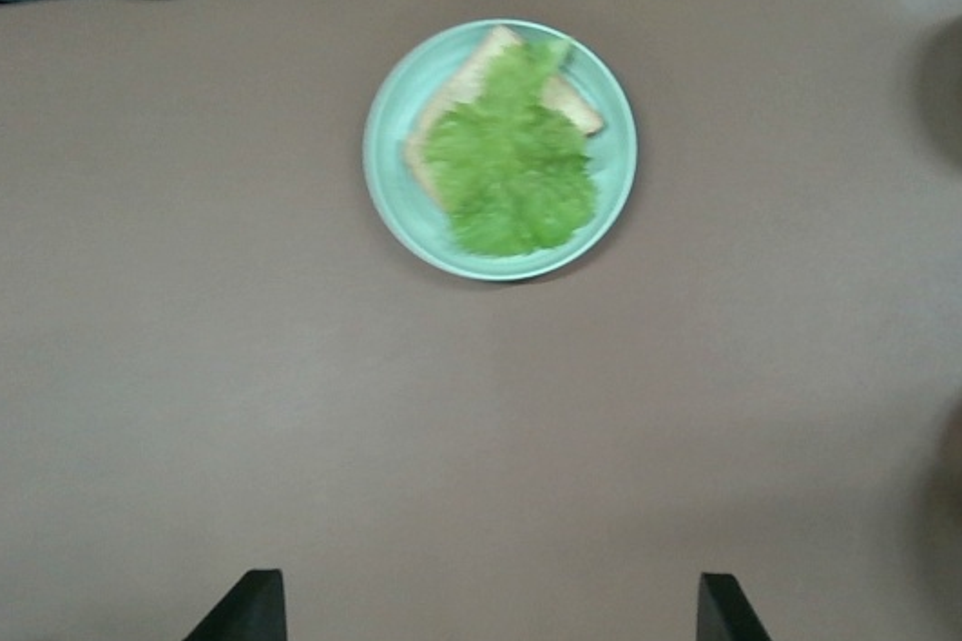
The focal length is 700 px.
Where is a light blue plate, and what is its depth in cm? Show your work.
Position in the image: (410, 214)
Endpoints: (365, 150), (636, 150)
Apparent size = 636 − 365 = 271 px
Physical size ≈ 20.0 cm
Depth = focal length × physical size ÷ apparent size = 700 × 20.0 ÷ 271 = 51.7 cm
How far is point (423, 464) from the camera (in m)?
0.521
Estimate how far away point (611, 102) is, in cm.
52.0
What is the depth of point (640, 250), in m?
0.528
